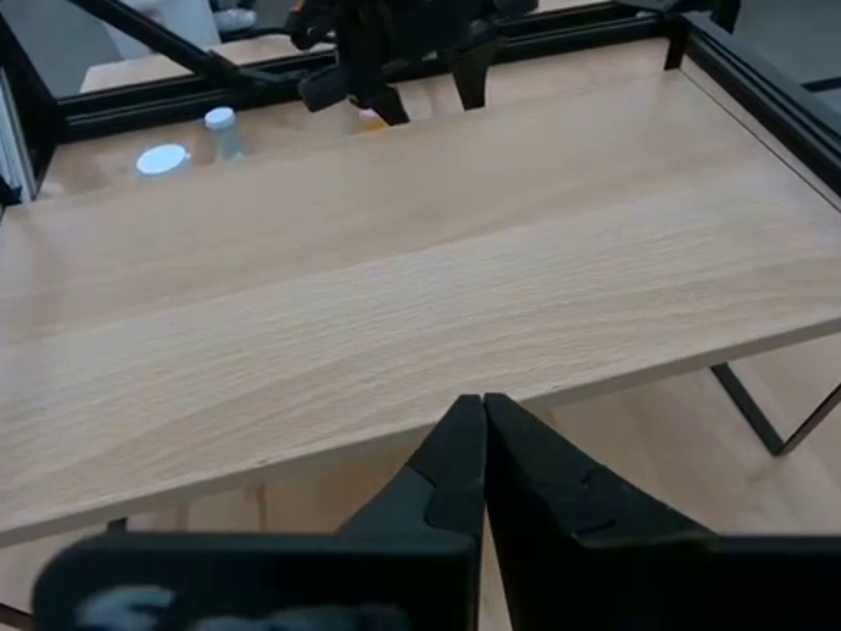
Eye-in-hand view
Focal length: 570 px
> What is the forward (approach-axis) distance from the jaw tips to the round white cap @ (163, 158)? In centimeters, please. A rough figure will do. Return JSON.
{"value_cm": 36}
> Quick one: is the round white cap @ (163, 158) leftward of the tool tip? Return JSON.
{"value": true}
